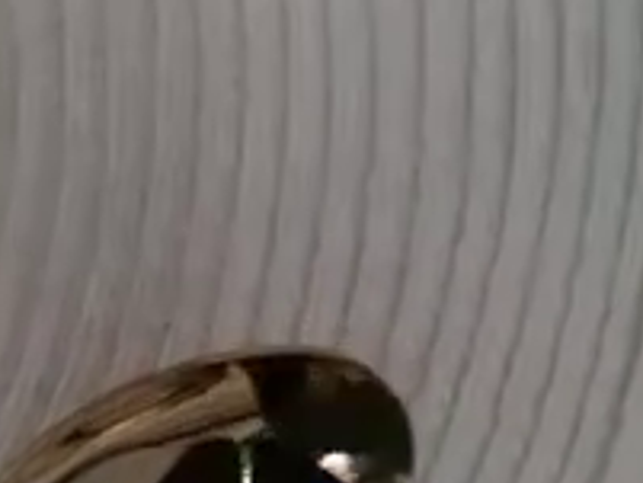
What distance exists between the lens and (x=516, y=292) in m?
0.137

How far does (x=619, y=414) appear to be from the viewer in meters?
0.143

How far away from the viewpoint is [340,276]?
0.430 feet

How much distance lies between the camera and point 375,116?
130 mm

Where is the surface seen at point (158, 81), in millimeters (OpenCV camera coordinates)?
(-19, -19, 122)

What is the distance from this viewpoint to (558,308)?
0.459 ft

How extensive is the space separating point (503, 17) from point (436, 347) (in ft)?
0.135

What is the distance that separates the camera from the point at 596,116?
0.139 m

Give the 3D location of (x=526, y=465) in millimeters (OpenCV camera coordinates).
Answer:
(26, 29, 140)

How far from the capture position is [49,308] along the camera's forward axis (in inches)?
4.72

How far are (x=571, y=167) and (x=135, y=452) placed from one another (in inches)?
2.56

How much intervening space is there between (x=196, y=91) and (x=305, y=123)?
0.045 ft

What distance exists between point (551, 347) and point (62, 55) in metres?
0.072

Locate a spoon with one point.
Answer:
(158,465)

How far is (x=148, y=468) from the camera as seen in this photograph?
0.120 metres
